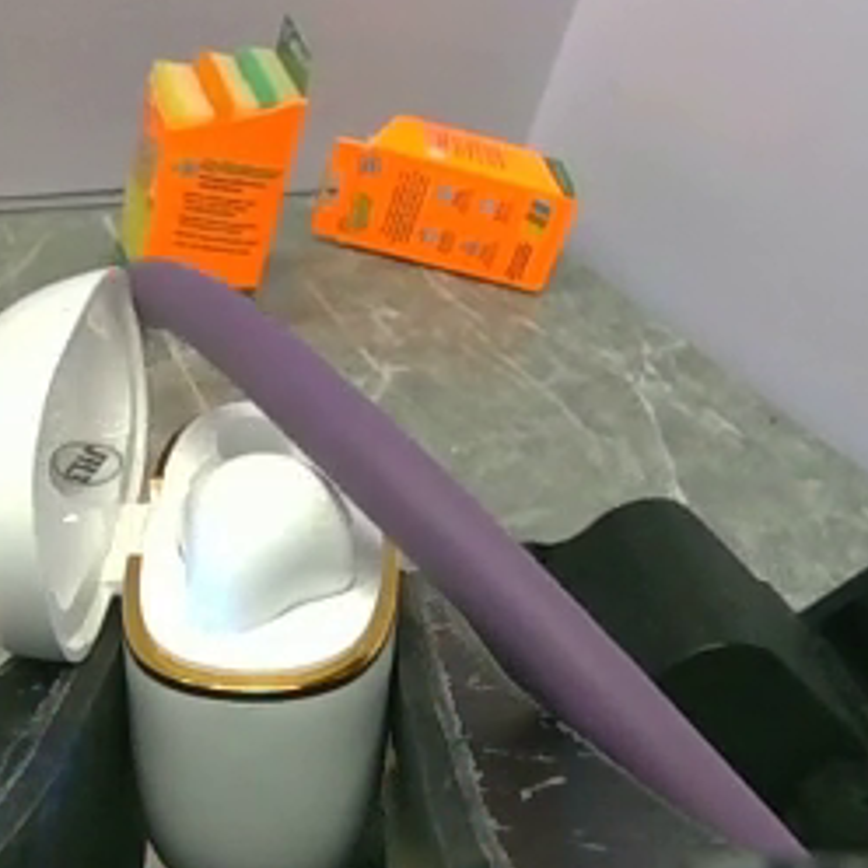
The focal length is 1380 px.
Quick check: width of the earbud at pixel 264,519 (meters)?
Approximately 0.014 m.

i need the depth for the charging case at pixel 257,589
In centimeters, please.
Approximately 10.6 cm.

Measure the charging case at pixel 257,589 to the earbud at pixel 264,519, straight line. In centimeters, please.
Approximately 0.6 cm.

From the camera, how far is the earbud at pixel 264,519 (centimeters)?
Approximately 10.8 cm.

